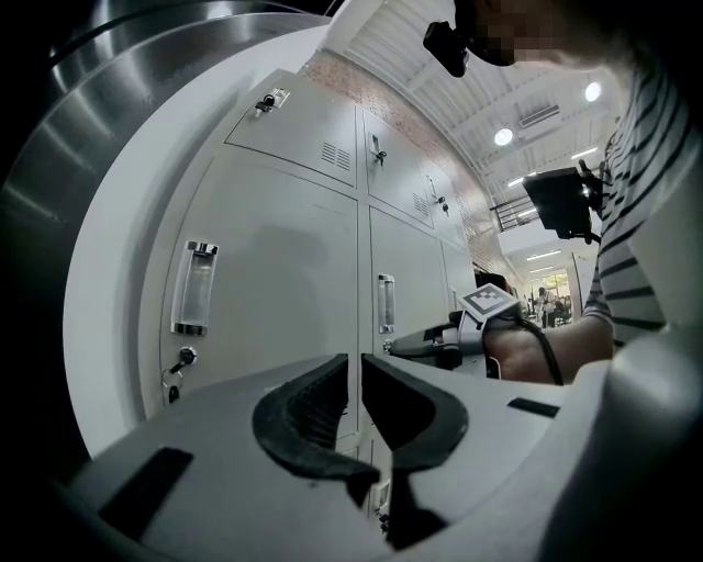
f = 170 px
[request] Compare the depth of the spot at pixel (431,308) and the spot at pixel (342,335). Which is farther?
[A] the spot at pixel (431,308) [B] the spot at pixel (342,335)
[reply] [A] the spot at pixel (431,308)
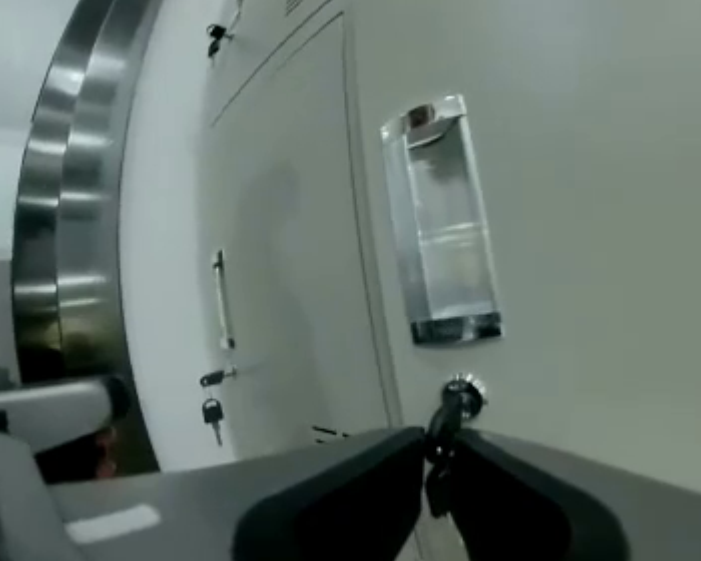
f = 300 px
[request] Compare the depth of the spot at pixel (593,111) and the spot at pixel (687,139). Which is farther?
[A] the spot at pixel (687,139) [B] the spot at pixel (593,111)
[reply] [B] the spot at pixel (593,111)
